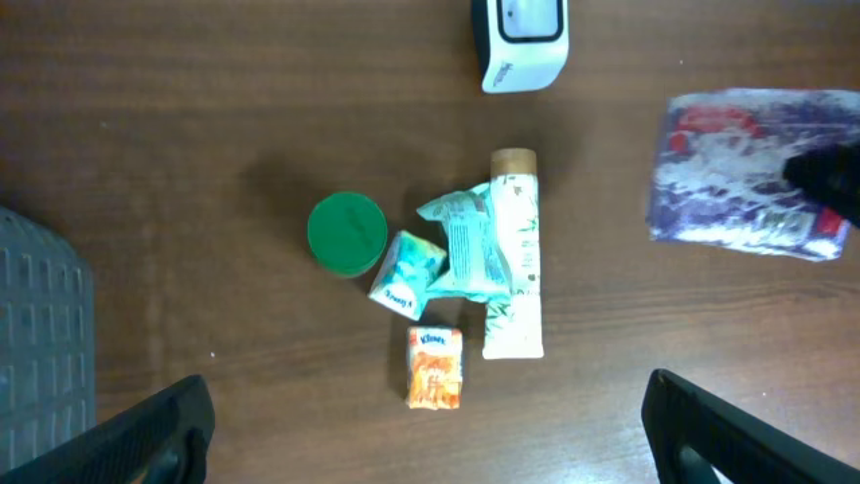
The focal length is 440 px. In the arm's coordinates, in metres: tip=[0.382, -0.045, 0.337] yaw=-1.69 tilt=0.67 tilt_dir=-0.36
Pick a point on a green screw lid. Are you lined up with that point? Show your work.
Green screw lid: at (347, 227)
Going straight down, the gripper lands at: (364, 342)
Error right in the picture ≈ -0.021 m
Error up in the picture ≈ 0.096 m
Picture right, in the arm's axes = (cos(yaw), sin(yaw)) = (cos(-1.69), sin(-1.69)) = (-0.119, -0.993)
Picture up, in the arm's axes = (-sin(yaw), cos(yaw)) = (0.993, -0.119)
Move = error right * picture right + error up * picture up = -0.021 * (-0.119, -0.993) + 0.096 * (0.993, -0.119) = (0.098, 0.009) m
Goal = tip + move = (0.382, -0.045) + (0.098, 0.009) = (0.480, -0.036) m
Distance to move = sqrt(0.098^2 + 0.009^2) = 0.098 m
Lined up (within 0.02 m)? 0.098 >= 0.02, so no
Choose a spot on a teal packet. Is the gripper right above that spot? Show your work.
Teal packet: at (413, 261)
Going straight down, the gripper lands at: (364, 342)
Error right in the picture ≈ 0.043 m
Error up in the picture ≈ 0.078 m
Picture right, in the arm's axes = (cos(yaw), sin(yaw)) = (cos(-1.69), sin(-1.69)) = (-0.119, -0.993)
Picture up, in the arm's axes = (-sin(yaw), cos(yaw)) = (0.993, -0.119)
Move = error right * picture right + error up * picture up = 0.043 * (-0.119, -0.993) + 0.078 * (0.993, -0.119) = (0.072, -0.052) m
Goal = tip + move = (0.382, -0.045) + (0.072, -0.052) = (0.454, -0.097) m
Distance to move = sqrt(0.072^2 + (-0.052)^2) = 0.089 m
Lined up (within 0.02 m)? 0.089 >= 0.02, so no
